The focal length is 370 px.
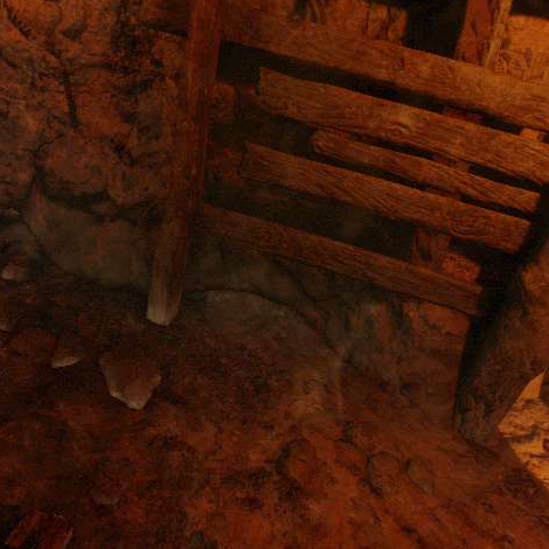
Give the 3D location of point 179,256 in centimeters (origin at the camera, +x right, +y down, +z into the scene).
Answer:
(-71, -15, 281)

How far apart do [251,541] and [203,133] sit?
2297mm

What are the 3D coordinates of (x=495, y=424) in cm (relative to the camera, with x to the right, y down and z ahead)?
(164, 109, 287)

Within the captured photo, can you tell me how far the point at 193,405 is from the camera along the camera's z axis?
2.58 m

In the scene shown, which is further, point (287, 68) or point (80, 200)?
point (80, 200)

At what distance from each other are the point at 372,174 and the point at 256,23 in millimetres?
1376

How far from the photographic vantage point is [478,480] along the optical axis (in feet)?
8.77

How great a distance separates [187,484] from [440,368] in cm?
197

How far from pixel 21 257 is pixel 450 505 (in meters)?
3.71

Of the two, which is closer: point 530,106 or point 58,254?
point 530,106

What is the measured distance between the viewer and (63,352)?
8.13 ft

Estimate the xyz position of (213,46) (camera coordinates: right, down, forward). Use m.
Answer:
(-0.37, -1.40, 2.15)

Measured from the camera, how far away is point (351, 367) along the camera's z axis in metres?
3.22

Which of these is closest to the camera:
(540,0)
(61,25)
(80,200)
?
(540,0)

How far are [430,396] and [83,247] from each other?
322 cm

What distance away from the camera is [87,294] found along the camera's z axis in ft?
10.7

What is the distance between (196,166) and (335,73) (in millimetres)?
1092

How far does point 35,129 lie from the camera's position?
335 cm

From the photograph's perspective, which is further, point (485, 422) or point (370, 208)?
point (485, 422)

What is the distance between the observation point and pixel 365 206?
8.47 ft

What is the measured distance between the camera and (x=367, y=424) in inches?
108

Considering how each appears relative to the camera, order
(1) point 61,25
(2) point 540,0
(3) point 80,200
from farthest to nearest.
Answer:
(3) point 80,200, (1) point 61,25, (2) point 540,0

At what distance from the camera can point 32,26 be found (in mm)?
2723
